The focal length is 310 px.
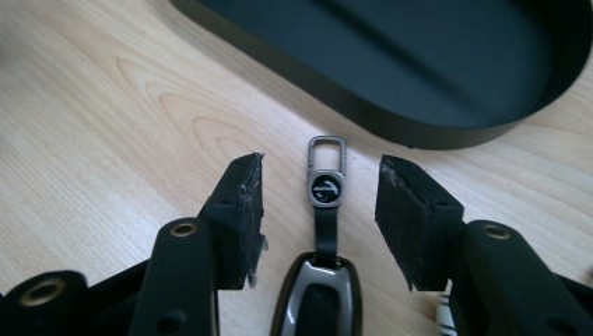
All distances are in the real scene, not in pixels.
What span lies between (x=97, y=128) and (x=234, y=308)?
0.139 m

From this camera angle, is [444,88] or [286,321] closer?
[286,321]

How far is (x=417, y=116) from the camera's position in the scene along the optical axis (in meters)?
0.178

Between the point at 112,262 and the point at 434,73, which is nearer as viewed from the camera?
the point at 112,262

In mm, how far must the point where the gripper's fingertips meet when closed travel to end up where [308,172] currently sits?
54

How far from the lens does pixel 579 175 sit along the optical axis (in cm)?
16.4

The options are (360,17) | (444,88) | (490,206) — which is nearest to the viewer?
(490,206)

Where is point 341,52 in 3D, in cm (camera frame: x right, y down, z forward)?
(3.0, -7.4, 19.6)

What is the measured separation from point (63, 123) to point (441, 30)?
0.250 m

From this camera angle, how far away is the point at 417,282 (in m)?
0.079

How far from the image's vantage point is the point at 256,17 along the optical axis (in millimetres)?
208

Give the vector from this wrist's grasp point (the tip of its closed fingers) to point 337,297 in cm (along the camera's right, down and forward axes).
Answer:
(1.0, 5.2, 2.4)

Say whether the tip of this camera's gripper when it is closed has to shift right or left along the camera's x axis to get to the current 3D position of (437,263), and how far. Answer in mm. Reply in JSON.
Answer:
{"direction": "right", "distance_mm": 27}

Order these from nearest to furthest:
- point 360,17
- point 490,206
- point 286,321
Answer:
point 286,321 → point 490,206 → point 360,17

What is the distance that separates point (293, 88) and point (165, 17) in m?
0.110

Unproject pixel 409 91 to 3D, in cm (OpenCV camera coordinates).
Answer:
(6.8, -4.6, 18.4)

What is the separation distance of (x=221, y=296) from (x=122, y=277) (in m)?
0.100

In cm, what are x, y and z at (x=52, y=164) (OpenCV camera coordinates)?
(-14.9, -0.2, 18.4)

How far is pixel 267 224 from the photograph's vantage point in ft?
0.542

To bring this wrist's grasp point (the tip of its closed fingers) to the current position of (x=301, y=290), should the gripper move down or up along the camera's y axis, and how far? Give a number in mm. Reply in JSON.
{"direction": "down", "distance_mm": 50}

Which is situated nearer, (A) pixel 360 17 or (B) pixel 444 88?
(B) pixel 444 88

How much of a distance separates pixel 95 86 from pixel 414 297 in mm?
231

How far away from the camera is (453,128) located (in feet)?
0.476

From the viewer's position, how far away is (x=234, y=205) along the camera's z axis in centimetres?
7.3

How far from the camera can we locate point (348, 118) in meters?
0.179

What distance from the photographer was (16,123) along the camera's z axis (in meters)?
0.195

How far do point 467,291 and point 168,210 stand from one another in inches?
5.97
